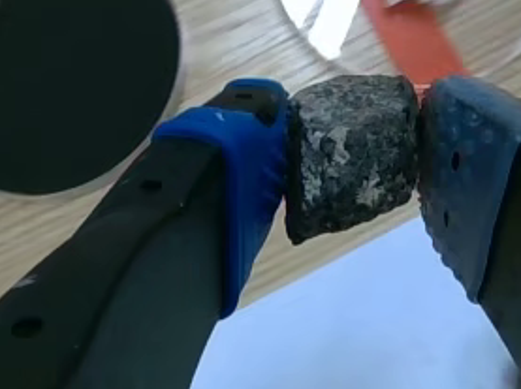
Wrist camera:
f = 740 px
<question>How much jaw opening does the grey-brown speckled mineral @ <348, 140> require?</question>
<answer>about 2.6 centimetres</answer>
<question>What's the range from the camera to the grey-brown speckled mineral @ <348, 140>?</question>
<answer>about 13.7 centimetres</answer>
